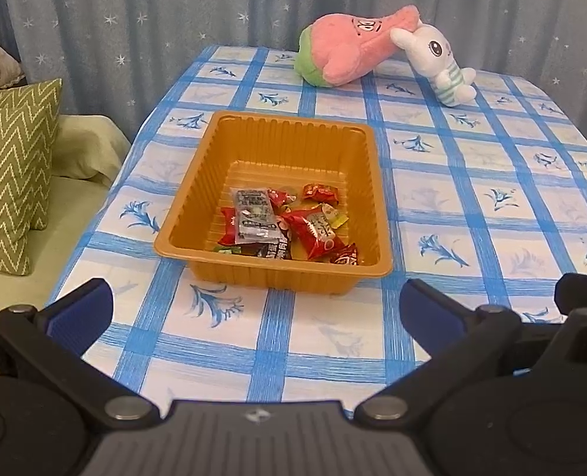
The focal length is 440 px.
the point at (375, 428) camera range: 6.2 cm
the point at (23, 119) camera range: 80.8 cm
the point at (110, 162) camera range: 103.0 cm
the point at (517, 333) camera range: 8.8 cm
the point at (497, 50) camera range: 95.5 cm
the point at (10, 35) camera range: 96.4 cm
